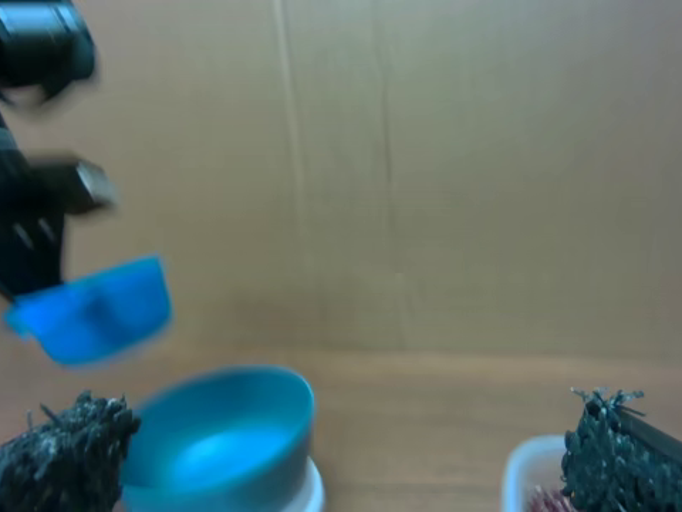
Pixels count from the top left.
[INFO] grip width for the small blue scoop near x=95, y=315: 5 cm
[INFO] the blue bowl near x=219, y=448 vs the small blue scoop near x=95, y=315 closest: the small blue scoop
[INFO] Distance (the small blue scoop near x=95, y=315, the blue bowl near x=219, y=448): 22 cm
